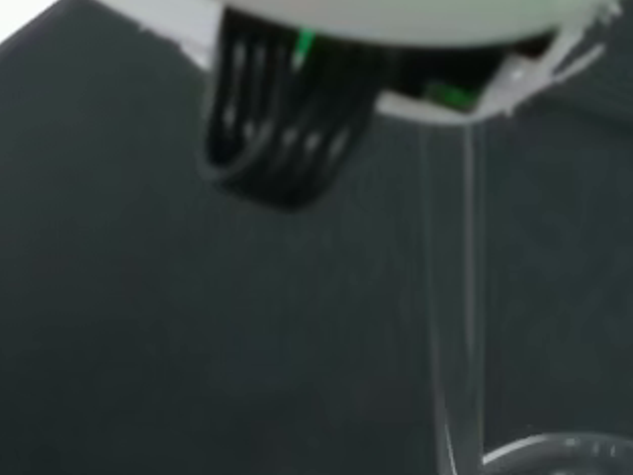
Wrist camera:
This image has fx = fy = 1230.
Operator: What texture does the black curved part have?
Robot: Ribbed, with parallel ridges
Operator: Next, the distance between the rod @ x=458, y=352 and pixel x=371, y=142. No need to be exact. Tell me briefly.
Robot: The direct distance between the rod @ x=458, y=352 and pixel x=371, y=142 works out to 5 in.
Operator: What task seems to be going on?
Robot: It's unclear, but something clear and narrow is lined up with a round, clear object, perhaps for inserting or pouring.
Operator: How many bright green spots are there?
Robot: Two
